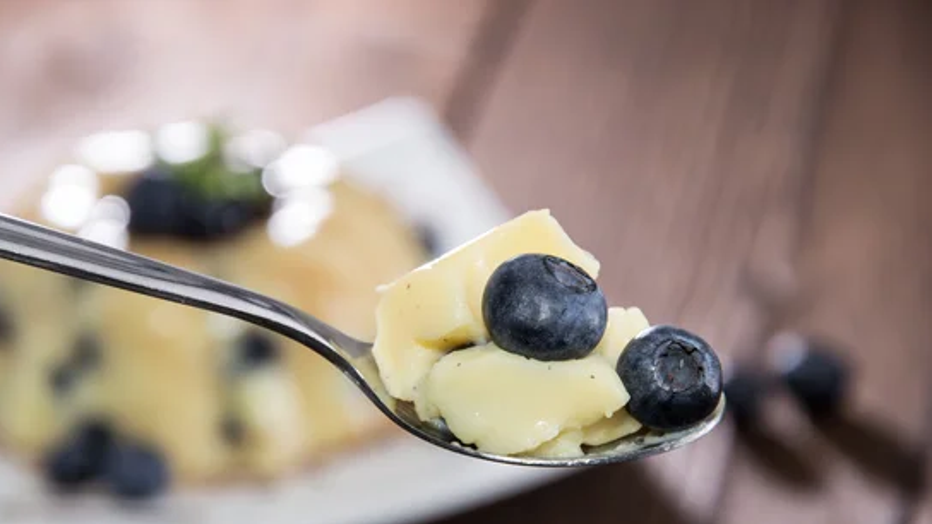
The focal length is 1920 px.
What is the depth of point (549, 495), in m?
0.344
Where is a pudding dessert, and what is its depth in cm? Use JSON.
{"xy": [170, 353], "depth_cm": 34.8}
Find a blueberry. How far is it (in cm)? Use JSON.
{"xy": [543, 309], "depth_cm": 22.5}
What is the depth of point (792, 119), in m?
0.441
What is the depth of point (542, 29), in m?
0.467
